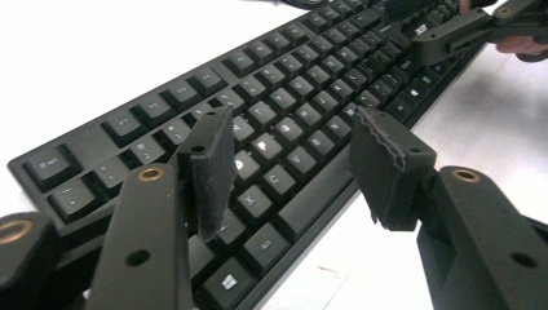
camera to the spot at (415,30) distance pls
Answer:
Roughly 26.5 cm
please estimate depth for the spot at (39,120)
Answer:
Roughly 16.0 cm
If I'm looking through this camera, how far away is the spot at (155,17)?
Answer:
Roughly 22.6 cm
